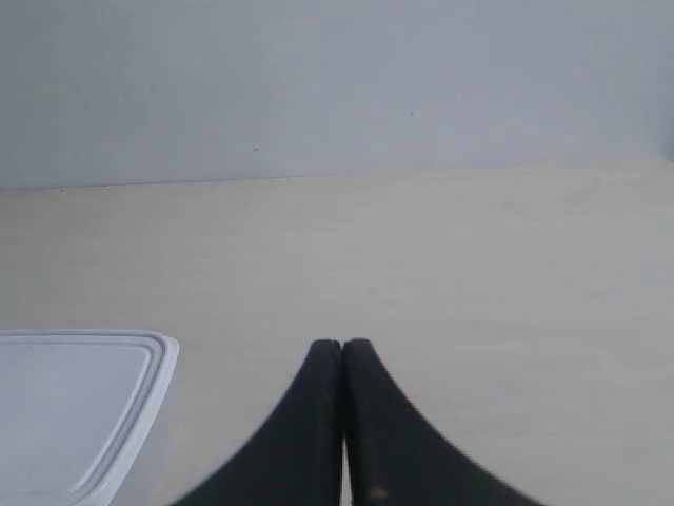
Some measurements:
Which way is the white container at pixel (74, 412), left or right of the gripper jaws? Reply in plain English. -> Left, no doubt.
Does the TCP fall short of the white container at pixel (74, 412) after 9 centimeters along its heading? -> yes
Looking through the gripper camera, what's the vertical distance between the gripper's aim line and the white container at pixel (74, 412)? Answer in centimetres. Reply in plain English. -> It's 12 centimeters down.
